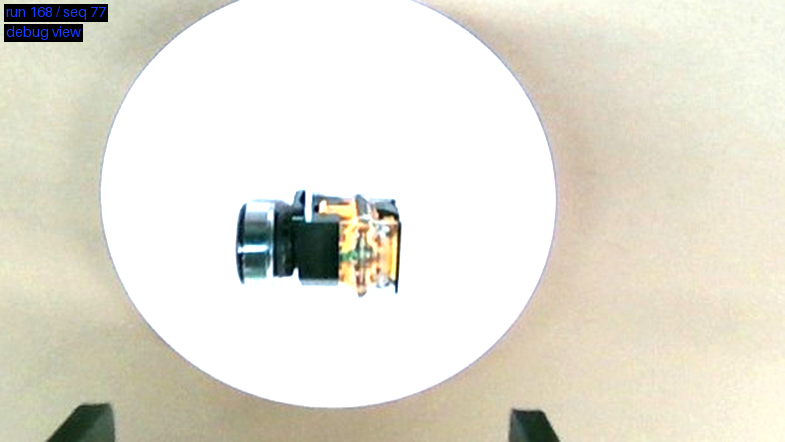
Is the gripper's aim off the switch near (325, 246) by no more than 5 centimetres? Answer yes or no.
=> yes
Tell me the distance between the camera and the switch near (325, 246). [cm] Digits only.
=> 26.8
